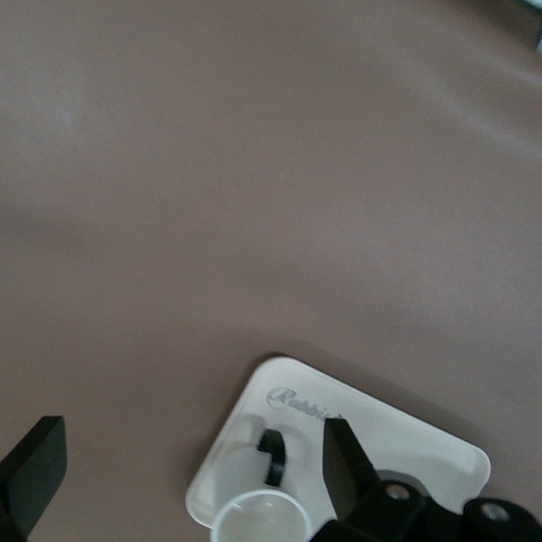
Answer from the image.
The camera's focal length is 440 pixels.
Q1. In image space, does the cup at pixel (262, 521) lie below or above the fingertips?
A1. Below.

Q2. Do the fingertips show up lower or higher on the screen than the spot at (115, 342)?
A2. Lower.

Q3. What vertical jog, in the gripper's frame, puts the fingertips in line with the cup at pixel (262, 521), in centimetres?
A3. Down by 23.3cm.

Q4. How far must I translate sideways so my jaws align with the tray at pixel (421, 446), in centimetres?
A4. Right by 24.1cm.

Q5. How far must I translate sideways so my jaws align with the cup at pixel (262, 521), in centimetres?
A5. Right by 5.5cm.

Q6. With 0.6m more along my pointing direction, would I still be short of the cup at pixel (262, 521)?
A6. No.

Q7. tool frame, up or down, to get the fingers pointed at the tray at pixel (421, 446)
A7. Down.

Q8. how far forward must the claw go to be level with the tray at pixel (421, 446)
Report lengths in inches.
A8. About 12.8in.

